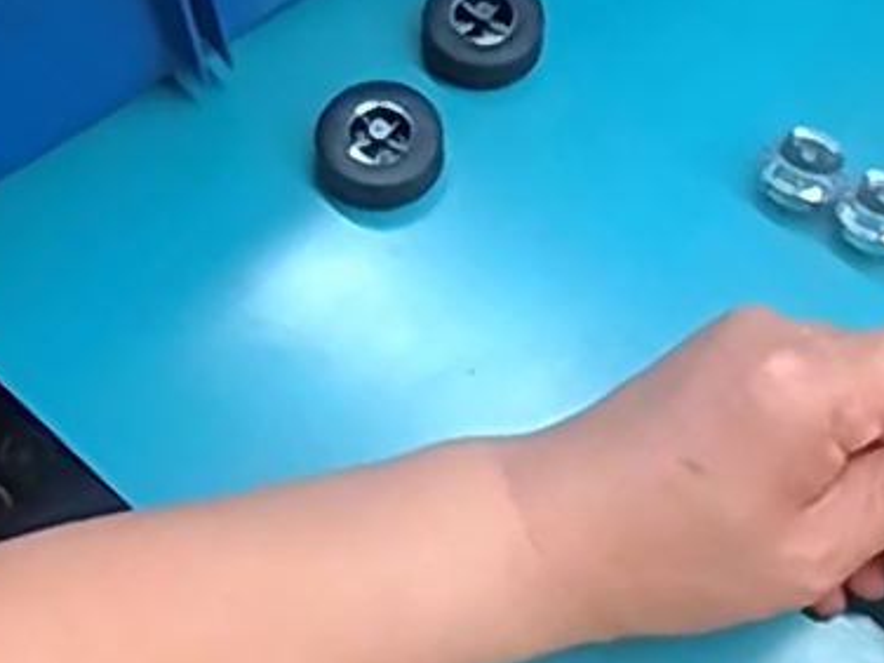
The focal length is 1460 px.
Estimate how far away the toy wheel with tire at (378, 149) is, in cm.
42.8
